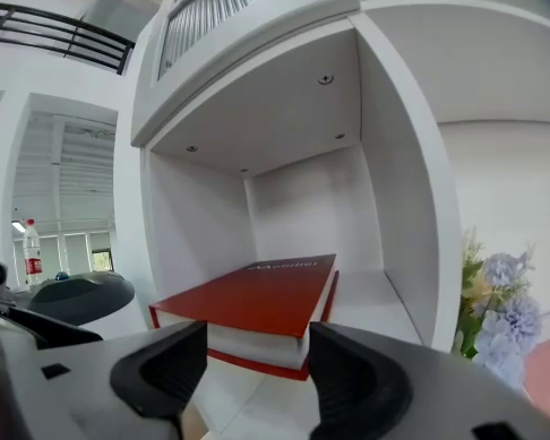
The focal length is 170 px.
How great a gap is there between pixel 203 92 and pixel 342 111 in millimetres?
161

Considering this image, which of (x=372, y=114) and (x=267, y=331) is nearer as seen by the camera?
(x=267, y=331)

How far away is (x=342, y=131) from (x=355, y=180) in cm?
10.0

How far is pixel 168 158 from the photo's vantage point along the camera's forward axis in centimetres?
21.0

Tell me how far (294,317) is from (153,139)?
0.251m

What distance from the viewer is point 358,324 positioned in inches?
5.36

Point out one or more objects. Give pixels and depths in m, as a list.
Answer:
- book (254, 296): 0.128 m

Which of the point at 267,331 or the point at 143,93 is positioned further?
the point at 143,93

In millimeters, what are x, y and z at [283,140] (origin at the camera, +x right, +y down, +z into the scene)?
(14, -120, 249)

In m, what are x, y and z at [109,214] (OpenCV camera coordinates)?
(-3.817, -0.202, 2.956)

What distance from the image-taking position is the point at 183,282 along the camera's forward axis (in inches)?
8.16

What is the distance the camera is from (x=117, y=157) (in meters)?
0.868

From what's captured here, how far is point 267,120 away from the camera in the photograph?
192mm

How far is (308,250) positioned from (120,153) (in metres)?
1.280

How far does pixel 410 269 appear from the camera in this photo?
0.123m

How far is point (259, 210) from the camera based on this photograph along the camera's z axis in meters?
0.386

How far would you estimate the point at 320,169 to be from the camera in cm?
33.3

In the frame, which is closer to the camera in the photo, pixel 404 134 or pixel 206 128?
pixel 404 134
